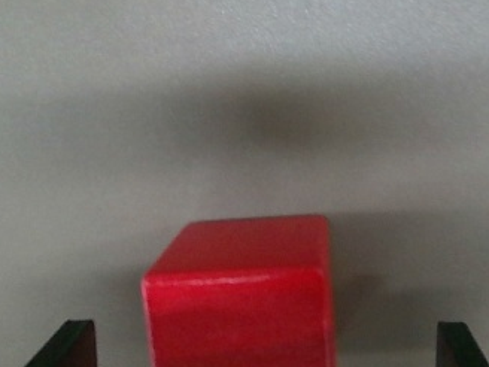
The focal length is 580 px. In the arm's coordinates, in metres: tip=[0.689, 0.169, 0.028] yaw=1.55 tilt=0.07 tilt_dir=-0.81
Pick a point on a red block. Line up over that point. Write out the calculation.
Red block: at (243, 327)
Going straight down, the gripper lands at: (268, 335)
Error right in the image ≈ -0.005 m
Error up in the image ≈ 0.008 m
Image right, in the arm's axes = (cos(yaw), sin(yaw)) = (cos(1.55), sin(1.55)) = (0.021, 1.000)
Image up, in the arm's axes = (-sin(yaw), cos(yaw)) = (-1.000, 0.021)
Move = error right × image right + error up × image up = -0.005 × (0.021, 1.000) + 0.008 × (-1.000, 0.021) = (-0.008, -0.005) m
Goal = tip + move = (0.689, 0.169) + (-0.008, -0.005) = (0.681, 0.164) m
Length of the move = √((-0.008)² + (-0.005)²) = 0.009 m
Lined up before the move (within 0.02 m)? 0.009 < 0.02, so yes
